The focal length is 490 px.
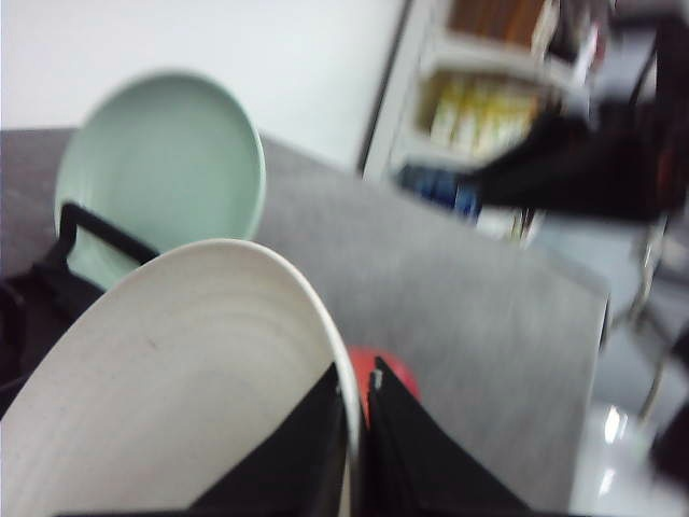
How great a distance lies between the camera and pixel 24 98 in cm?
66.3

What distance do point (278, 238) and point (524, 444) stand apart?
36.2 centimetres

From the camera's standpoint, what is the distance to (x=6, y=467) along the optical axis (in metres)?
0.196

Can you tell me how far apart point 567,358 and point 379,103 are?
3.723 ft

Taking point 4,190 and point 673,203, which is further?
point 4,190

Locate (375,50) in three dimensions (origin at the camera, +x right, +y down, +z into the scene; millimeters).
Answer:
(46, -574, 1356)

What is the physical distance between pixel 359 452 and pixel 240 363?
97 mm

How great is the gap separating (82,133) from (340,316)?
0.282 metres

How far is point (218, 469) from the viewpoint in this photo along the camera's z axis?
6.87 inches

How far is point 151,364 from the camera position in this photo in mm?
204

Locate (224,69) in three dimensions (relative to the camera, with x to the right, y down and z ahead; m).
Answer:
(-0.257, -0.361, 0.942)

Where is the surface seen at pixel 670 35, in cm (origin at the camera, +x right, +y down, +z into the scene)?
(16.6, -11.9, 26.1)

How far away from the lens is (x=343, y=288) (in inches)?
21.45

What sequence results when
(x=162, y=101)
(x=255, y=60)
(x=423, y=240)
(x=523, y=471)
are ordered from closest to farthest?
(x=523, y=471)
(x=162, y=101)
(x=423, y=240)
(x=255, y=60)

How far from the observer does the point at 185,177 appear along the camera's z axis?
0.411 meters

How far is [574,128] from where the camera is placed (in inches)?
11.54

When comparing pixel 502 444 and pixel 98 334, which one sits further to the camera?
pixel 502 444

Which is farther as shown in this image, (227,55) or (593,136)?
(227,55)

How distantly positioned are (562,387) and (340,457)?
1.456ft

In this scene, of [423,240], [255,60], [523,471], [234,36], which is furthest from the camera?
[255,60]

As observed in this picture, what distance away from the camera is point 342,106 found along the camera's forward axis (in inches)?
52.82

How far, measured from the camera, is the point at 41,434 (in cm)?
20.2

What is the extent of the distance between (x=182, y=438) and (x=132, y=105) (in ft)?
1.071
